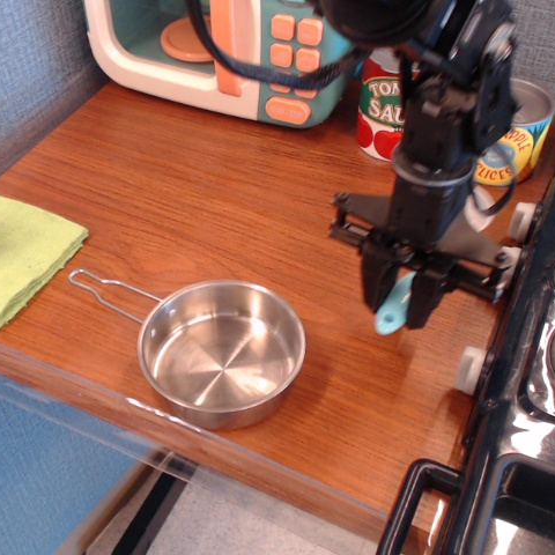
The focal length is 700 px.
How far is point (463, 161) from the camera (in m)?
0.338
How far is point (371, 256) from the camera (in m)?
0.391
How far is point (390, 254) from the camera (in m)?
0.396
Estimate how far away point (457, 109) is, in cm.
31.4
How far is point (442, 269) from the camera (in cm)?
37.5
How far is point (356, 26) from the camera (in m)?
0.229
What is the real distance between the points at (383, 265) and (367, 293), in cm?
2.7
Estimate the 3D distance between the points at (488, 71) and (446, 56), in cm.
3.3
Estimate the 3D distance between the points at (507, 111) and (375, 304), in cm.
13.8
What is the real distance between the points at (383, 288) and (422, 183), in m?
0.096
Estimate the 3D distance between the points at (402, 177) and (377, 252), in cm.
6.0
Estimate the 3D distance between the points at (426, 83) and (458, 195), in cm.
6.5
